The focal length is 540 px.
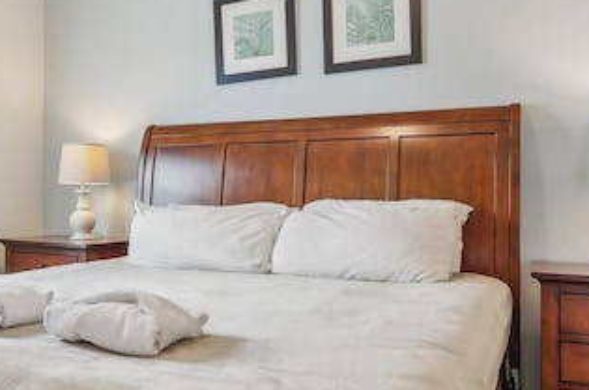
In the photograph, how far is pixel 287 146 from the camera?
297 centimetres

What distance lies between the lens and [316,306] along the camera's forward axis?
1663mm

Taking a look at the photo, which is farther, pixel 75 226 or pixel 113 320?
pixel 75 226

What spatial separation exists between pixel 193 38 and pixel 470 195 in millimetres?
1909

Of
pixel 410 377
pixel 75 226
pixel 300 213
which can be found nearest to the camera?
pixel 410 377

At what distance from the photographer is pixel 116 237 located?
357cm

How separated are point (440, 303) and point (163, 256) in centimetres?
139

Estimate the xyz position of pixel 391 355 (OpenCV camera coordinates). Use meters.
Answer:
(0.20, 0.33, 1.13)

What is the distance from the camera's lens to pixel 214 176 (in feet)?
10.2

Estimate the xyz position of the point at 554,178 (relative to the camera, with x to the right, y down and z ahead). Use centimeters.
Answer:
(119, -7, 260)

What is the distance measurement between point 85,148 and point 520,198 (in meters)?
2.47

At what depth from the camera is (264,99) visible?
125 inches

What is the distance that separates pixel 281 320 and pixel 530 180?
66.2 inches

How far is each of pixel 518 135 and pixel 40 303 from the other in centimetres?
213

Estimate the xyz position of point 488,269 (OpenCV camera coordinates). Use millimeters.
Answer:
(871, 342, 2525)

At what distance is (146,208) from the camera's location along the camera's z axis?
2.91 m

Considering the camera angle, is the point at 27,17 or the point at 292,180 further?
the point at 27,17

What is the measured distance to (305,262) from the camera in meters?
2.33

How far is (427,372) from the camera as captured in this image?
41.5 inches

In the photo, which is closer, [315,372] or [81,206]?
[315,372]

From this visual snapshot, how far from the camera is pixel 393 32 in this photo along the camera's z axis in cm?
288

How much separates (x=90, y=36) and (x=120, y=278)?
2214mm

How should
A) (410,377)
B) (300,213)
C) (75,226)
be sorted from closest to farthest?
(410,377)
(300,213)
(75,226)
